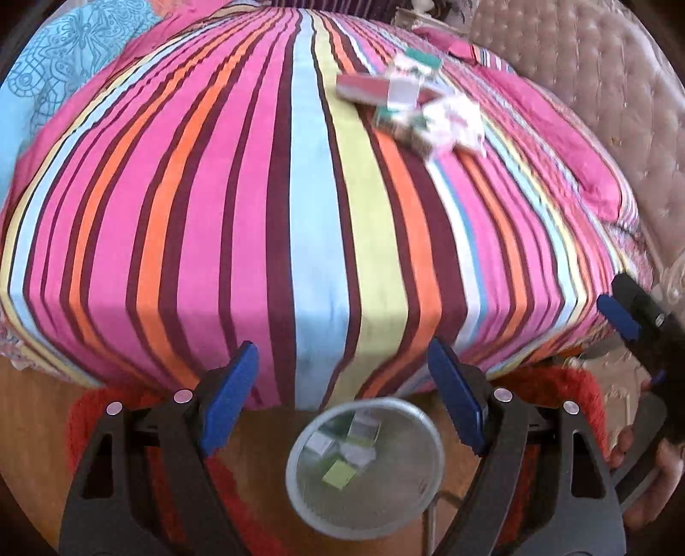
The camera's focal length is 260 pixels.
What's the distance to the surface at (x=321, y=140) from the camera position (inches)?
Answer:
Approximately 7.6in.
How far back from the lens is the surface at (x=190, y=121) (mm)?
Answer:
Estimated at 175mm.
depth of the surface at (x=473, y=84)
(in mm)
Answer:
Somewhere near 489mm.
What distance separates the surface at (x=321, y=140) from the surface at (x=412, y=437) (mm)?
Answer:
466mm or so.
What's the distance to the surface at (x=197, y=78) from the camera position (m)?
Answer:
0.215m or so.
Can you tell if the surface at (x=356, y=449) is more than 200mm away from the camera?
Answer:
yep
